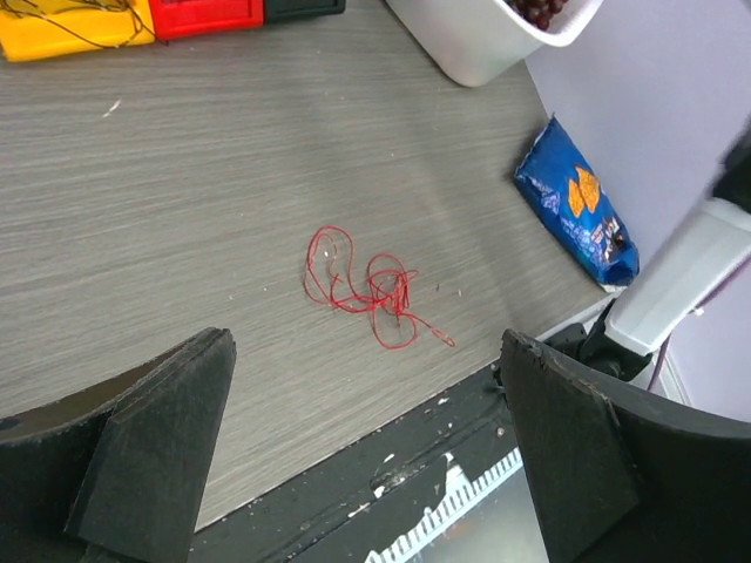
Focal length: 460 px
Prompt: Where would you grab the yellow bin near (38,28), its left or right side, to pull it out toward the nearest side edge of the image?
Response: left

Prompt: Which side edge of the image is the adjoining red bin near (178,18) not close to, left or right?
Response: right

